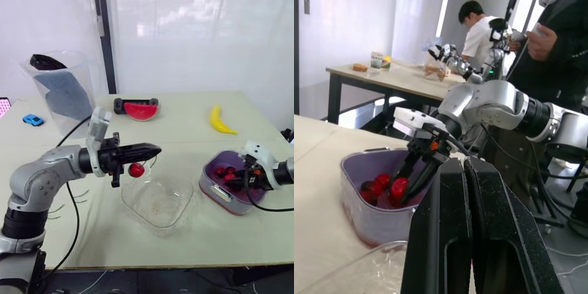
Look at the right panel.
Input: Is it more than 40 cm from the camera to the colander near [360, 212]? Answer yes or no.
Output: no
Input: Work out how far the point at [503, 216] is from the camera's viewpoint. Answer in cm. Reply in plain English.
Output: Depth: 6.1 cm.
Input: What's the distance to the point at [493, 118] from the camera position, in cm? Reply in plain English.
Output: About 34.4 cm.
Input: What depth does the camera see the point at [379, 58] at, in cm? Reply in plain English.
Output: 135.6 cm.
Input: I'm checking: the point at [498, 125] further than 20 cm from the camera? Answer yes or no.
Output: yes
